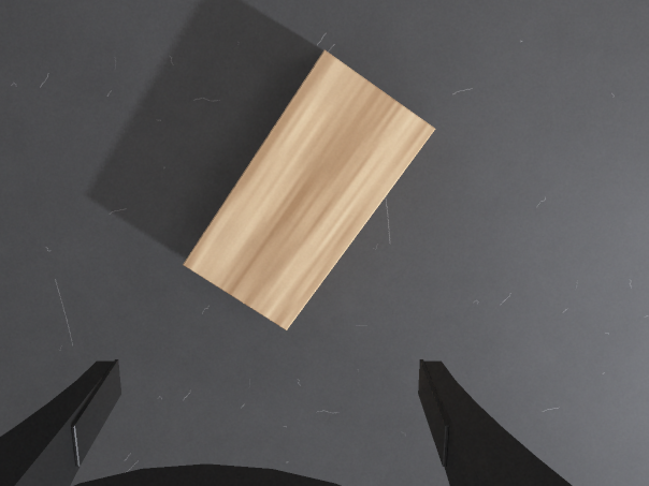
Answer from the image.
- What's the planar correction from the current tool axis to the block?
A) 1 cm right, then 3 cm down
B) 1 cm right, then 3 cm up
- B)
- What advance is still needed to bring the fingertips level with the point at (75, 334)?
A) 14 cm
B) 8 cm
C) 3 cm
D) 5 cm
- A)
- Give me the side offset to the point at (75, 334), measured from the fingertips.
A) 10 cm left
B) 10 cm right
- A)
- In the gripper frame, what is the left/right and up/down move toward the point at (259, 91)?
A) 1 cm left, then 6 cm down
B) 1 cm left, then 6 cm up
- B)
